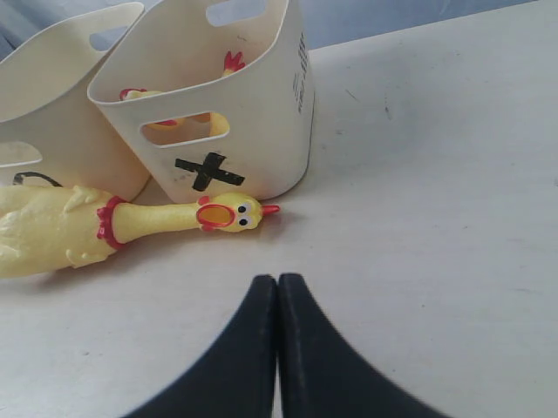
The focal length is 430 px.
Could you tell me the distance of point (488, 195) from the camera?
349mm

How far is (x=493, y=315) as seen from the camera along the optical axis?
11.03 inches

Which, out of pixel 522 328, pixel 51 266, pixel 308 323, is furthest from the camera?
pixel 51 266

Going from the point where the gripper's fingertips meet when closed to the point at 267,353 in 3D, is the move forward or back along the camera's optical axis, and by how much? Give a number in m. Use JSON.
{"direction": "back", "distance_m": 0.040}

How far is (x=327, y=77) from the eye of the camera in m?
0.558

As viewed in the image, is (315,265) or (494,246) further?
(315,265)

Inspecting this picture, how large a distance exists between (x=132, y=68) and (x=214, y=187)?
0.157 m

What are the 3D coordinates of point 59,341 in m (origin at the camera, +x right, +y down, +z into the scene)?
(-0.188, 0.130, 0.374)

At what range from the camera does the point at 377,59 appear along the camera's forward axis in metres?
0.551

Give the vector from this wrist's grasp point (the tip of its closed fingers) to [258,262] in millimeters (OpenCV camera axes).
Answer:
(-16, 30, 250)

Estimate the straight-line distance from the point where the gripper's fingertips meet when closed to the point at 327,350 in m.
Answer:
0.043

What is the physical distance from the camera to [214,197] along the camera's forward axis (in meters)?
0.410

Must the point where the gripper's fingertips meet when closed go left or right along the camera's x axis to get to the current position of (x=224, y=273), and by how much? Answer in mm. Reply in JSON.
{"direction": "left", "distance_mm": 46}

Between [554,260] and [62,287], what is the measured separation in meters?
0.419

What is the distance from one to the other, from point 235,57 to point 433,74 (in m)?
0.242

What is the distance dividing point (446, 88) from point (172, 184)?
307mm

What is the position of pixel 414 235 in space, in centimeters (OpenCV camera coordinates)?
(10.8, 3.6, 34.2)

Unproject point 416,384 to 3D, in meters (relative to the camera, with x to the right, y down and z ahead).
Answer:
(0.085, 0.119, 0.265)

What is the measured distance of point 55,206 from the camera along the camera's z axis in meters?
0.404

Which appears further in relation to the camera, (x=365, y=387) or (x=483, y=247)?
(x=483, y=247)

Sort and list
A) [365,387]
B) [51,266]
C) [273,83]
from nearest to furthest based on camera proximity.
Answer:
[365,387] < [273,83] < [51,266]

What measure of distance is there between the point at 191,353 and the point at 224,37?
0.386 meters

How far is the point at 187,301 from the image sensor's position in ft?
1.190

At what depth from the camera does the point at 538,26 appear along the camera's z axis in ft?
1.628

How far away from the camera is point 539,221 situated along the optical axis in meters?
0.319

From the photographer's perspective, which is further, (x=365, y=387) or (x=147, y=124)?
(x=147, y=124)

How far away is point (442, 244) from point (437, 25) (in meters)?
0.358
